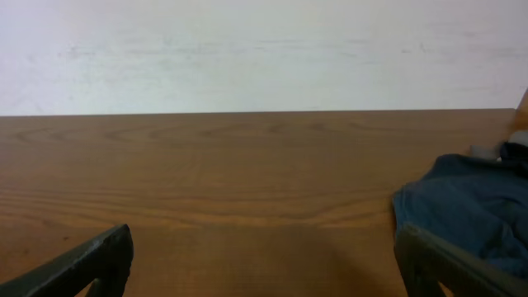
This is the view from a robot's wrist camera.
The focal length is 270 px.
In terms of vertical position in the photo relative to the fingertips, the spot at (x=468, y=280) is further down.
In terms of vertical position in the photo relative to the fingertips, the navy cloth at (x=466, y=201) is further up.
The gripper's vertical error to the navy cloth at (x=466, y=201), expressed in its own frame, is 4.3 inches down.
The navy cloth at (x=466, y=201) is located 12.3 inches from the end effector's fingertips.
